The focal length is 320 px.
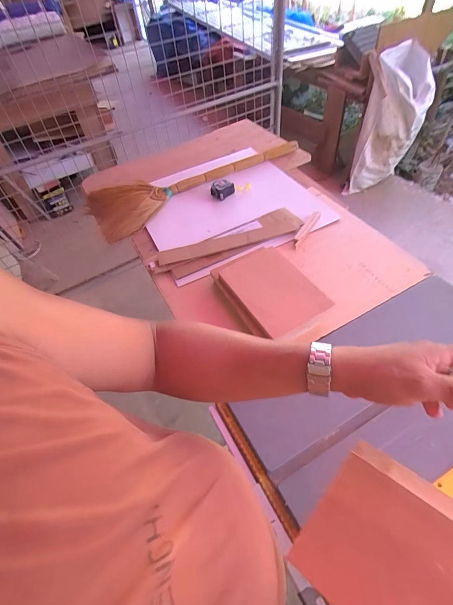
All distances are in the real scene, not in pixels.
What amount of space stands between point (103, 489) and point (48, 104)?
146.8 centimetres

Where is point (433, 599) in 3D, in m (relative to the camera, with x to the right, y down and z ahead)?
(0.175, 0.250, 0.273)

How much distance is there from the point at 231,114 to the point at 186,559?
1650 millimetres

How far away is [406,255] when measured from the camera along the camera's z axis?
76.9 cm

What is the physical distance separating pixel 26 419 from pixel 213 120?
161.6cm

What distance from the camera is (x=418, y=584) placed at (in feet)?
0.923

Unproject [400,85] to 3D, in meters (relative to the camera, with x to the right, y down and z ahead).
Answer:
(0.883, -1.100, 1.645)

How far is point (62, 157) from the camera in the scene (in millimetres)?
1319

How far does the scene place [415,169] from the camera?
2199mm

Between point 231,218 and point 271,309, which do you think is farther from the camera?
point 231,218

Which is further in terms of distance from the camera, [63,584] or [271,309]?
[271,309]

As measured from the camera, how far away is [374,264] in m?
0.755

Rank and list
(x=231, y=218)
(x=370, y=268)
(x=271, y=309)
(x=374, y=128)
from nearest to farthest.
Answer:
(x=271, y=309)
(x=370, y=268)
(x=231, y=218)
(x=374, y=128)

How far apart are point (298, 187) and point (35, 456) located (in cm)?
94.0

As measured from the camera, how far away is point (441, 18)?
5.100 feet

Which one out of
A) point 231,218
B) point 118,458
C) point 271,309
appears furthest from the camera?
point 231,218

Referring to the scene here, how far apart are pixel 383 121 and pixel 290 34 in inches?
36.51

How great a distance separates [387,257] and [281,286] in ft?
0.958

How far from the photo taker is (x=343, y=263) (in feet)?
2.528

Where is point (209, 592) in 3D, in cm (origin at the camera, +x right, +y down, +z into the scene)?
(-1.2, 20.9, 23.4)

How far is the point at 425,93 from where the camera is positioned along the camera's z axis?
166.0 cm

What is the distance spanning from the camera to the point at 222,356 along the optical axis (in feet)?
1.131
